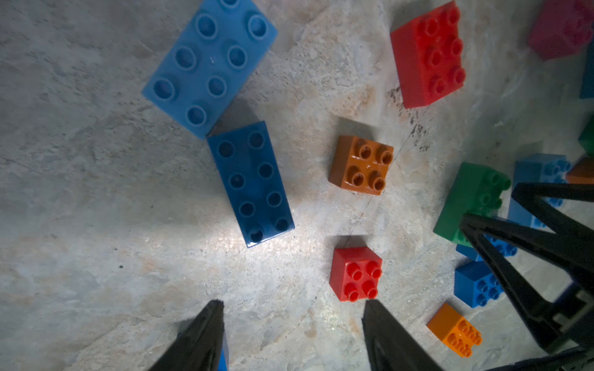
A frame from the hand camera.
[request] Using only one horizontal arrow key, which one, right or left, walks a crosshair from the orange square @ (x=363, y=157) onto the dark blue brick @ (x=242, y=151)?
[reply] Left
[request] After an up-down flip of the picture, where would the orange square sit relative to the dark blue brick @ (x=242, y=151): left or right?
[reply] Right
